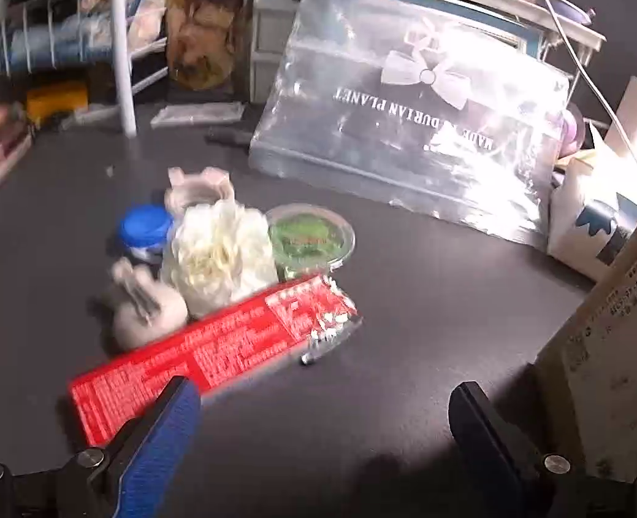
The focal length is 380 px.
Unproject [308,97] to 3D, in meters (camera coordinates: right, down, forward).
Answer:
(-0.007, -0.116, 0.256)

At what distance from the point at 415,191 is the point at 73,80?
1.265 feet

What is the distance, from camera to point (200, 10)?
295 millimetres

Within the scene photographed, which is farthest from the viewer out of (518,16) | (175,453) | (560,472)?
(518,16)

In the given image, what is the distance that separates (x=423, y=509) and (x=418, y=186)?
19.8 centimetres

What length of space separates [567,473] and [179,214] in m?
0.21

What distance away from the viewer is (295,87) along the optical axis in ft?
0.84

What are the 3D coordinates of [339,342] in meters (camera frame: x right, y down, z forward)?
(0.009, 0.036, 0.162)

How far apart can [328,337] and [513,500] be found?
98mm

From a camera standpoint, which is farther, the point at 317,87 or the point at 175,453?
the point at 317,87

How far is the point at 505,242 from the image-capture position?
232 mm

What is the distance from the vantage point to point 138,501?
2.49 inches

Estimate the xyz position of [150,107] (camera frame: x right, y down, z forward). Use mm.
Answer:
(-172, -159, 340)

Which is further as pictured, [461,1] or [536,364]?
[461,1]

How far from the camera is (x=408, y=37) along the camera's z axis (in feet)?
0.81

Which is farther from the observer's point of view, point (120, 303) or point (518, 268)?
point (518, 268)

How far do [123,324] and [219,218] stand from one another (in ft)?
0.21

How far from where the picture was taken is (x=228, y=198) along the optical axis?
214 millimetres

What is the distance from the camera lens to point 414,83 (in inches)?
9.89

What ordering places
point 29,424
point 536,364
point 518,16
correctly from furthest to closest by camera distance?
point 518,16, point 536,364, point 29,424

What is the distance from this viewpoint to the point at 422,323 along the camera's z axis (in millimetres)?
176

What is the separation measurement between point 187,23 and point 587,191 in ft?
1.22

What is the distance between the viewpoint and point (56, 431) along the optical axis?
11.4 cm
